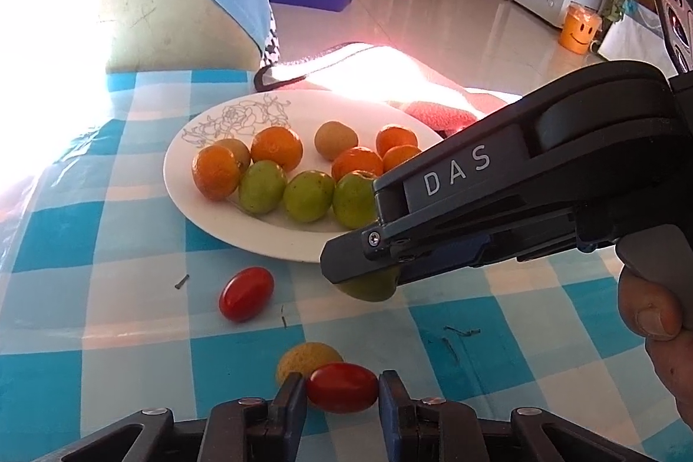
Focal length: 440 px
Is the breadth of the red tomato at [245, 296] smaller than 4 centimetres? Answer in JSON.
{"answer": true}
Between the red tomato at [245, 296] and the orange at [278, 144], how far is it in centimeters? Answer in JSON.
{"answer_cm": 11.4}
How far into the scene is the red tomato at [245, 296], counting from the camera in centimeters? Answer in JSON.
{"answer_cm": 20.8}
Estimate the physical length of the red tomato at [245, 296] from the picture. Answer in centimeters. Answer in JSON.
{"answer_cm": 3.2}
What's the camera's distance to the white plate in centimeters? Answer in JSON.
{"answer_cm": 24.1}
